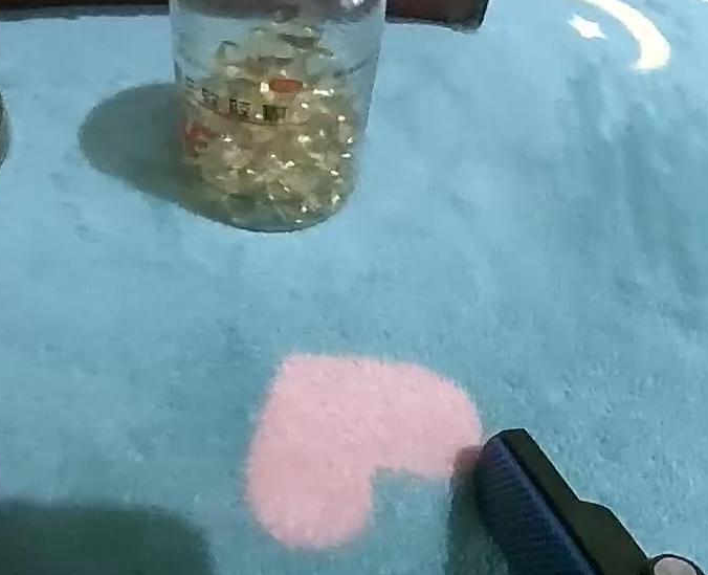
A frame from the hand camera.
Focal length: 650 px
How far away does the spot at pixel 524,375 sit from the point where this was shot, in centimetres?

13.1

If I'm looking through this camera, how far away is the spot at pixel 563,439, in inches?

4.9

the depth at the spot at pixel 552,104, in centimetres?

19.2

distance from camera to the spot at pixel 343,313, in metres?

0.134

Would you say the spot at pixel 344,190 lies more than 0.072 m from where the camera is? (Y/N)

Y

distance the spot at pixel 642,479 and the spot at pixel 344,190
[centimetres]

9.3

